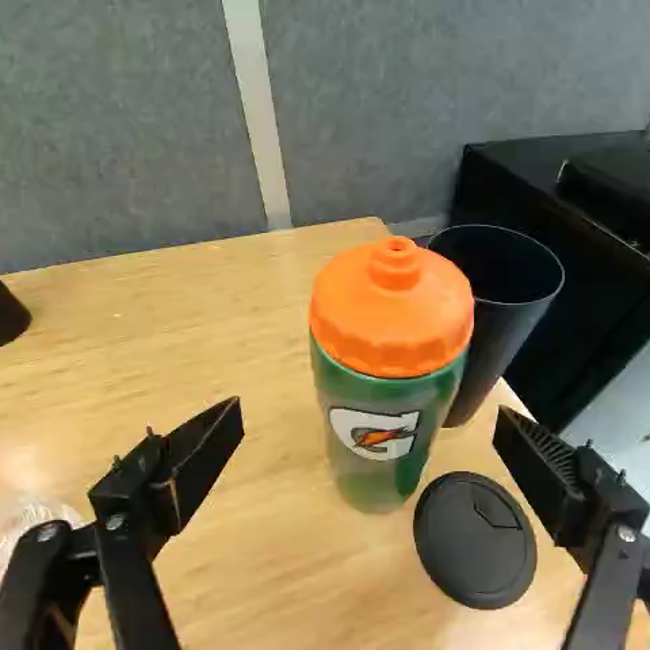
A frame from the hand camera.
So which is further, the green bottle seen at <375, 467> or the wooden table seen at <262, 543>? The wooden table lies farther out.
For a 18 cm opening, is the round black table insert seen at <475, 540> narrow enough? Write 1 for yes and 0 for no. 1
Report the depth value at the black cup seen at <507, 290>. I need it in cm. It's about 25.3 cm away.
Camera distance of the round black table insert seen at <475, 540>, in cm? 23.7 cm from the camera.
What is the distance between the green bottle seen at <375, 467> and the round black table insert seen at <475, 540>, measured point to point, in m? approx 0.123 m
